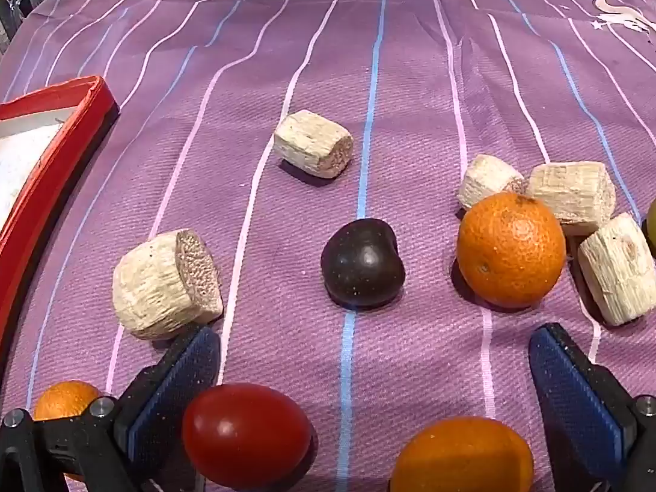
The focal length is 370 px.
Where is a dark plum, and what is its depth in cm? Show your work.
Location: (362, 268)
Edge pixels: (349, 222), (372, 306)
Size in pixels = √((372 − 349)² + (306 − 222)²) = 87 px
Physical size ≈ 2.7 cm
Depth = focal length × physical size ÷ size in pixels = 370 × 2.7 ÷ 87 = 11.5 cm
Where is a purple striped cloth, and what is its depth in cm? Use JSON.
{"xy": [445, 53], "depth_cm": 20.4}
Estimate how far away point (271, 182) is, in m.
0.151
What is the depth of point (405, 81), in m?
0.188
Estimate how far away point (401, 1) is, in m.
0.262
